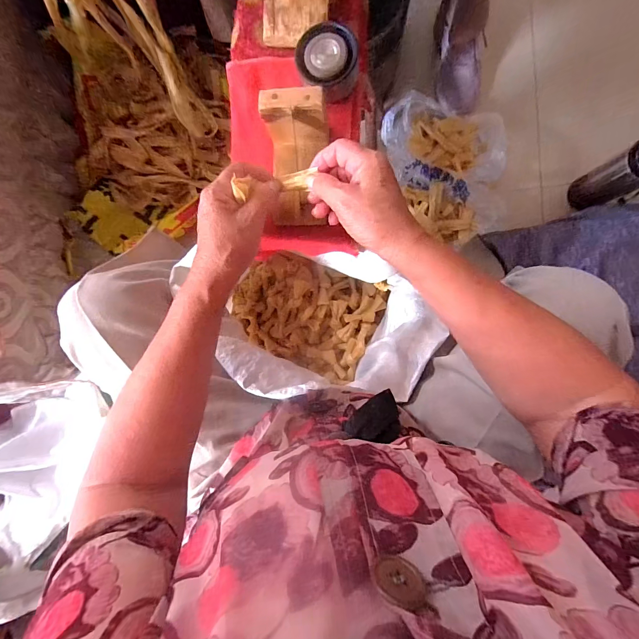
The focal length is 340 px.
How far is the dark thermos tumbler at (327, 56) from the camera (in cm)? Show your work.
Endpoints: (327, 20), (327, 102)
Physical size ~ 8.5 cm
Size in pixels = 102 - 20 = 82 px
Depth = focal length * physical size / size in pixels = 340 * 8.5 / 82 = 35.2 cm
